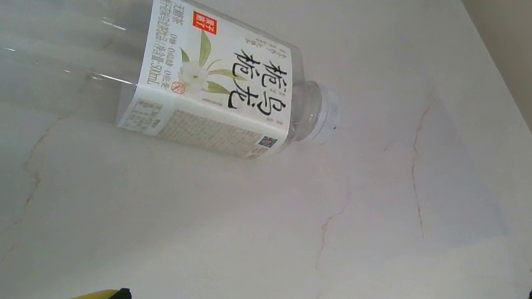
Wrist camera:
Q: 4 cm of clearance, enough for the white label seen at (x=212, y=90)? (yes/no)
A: No.
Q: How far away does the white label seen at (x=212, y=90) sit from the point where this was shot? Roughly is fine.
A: That's 19 cm.
